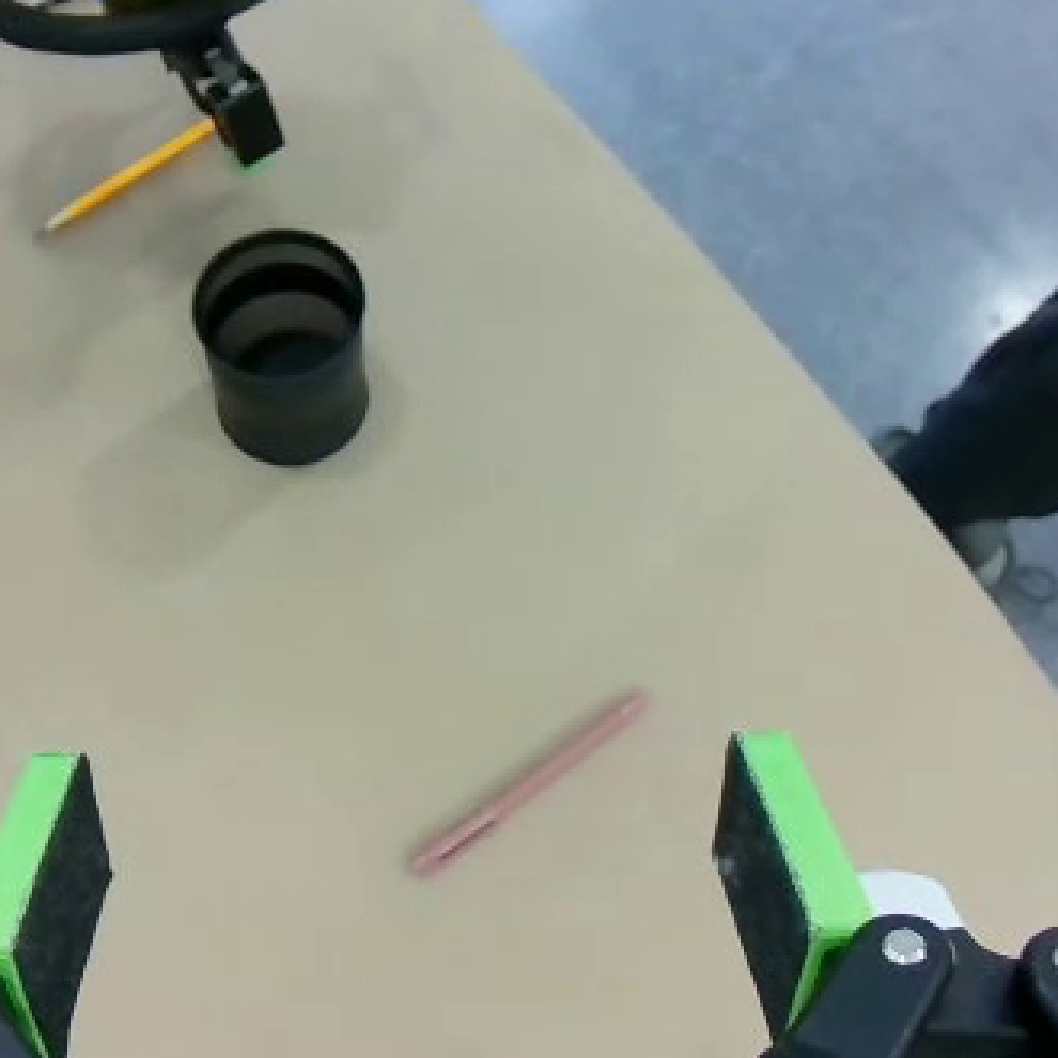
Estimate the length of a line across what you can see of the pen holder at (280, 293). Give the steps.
Actual span ≈ 11.8 cm
Edges: (276, 232), (284, 462)
Span in pixels = √((284 - 276)² + (462 - 232)²) = 230 px
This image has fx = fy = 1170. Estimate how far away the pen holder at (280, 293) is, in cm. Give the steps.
Distance from the camera = focal length × actual span / span in pixels = 1170 × 11.8 / 230 = 60.0 cm
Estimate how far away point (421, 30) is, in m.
0.741
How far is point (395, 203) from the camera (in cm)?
68.0
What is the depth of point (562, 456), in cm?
61.1
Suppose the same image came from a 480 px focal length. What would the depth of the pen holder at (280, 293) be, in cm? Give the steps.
Distance from the camera = focal length × actual span / span in pixels = 480 × 11.8 / 230 = 24.6 cm
